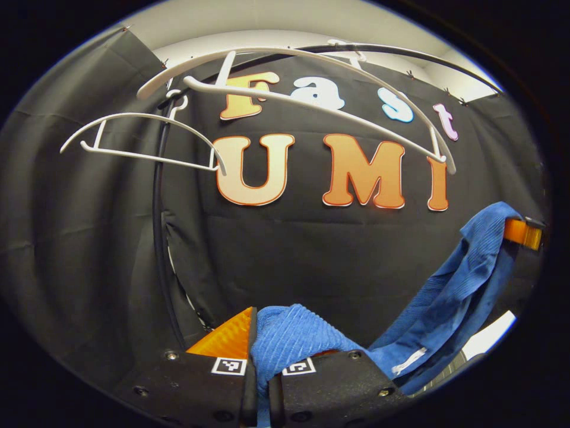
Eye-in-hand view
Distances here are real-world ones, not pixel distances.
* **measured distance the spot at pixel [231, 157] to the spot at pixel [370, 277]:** 782 millimeters
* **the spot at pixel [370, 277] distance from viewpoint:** 694 millimeters
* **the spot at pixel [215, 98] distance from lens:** 657 millimeters
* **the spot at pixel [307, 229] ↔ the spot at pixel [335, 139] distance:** 406 millimeters
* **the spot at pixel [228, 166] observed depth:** 685 millimeters
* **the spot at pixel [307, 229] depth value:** 694 millimeters
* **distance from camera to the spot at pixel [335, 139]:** 662 millimeters
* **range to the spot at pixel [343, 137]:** 661 millimeters
